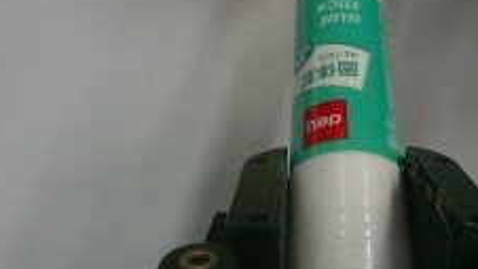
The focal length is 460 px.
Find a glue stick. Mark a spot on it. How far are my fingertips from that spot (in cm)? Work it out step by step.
Where the fingertips would meet: pixel (341, 202), depth ~ 11.4 cm
Glue stick: pixel (350, 261), depth ~ 7.3 cm
Ahead = object depth - fingertip depth = 7.3 - 11.4 = -4.1 cm
Right of the fingertips ~ -0.2 cm
Down from the fingertips ~ 0.7 cm
Total distance = sqrt(ahead**2 + right**2 + down**2) = sqrt((-4.1)**2 + (-0.2)**2 + 0.7**2) = 4.2 cm
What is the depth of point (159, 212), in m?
0.18
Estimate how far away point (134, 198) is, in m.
0.18
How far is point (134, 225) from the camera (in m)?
0.18
